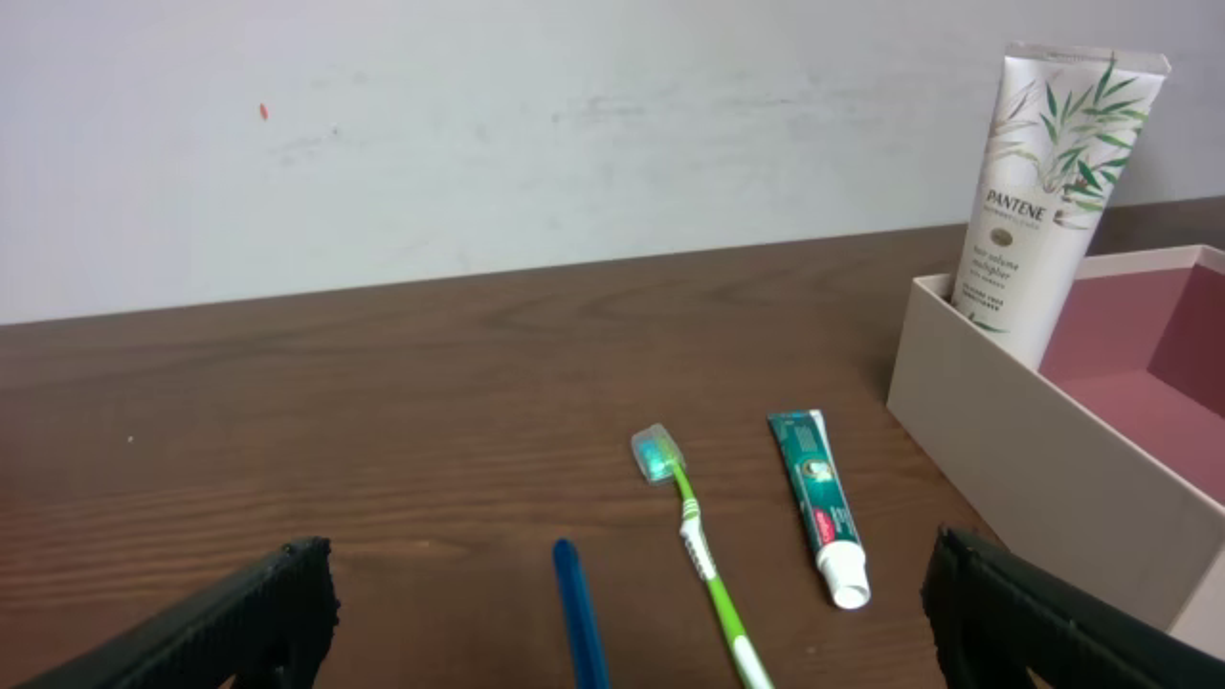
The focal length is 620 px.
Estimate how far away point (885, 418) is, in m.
0.395
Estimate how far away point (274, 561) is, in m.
0.082
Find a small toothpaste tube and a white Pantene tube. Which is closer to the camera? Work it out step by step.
Small toothpaste tube: at (797, 427), depth ~ 36.7 cm
White Pantene tube: at (1078, 92), depth ~ 25.9 cm
Comparison: 25.9 < 36.7
Closer to the camera: white Pantene tube
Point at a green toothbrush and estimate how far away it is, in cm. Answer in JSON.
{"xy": [657, 452], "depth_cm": 36.3}
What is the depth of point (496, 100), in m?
0.547
